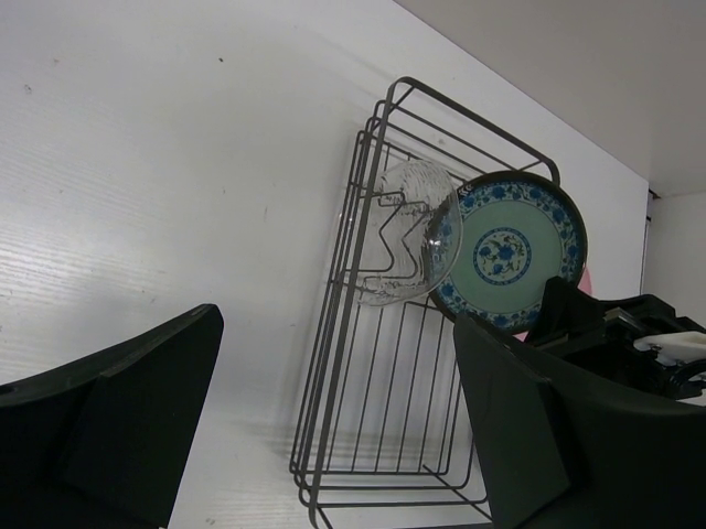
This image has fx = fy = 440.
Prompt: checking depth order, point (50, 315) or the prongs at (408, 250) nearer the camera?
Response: point (50, 315)

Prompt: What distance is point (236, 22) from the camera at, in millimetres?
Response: 433 millimetres

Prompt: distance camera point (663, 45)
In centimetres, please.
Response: 52.1 centimetres

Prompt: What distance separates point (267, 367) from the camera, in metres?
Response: 0.434 metres

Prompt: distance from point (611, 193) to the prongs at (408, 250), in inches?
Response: 21.6 inches

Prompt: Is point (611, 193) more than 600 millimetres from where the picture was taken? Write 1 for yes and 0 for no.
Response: 1

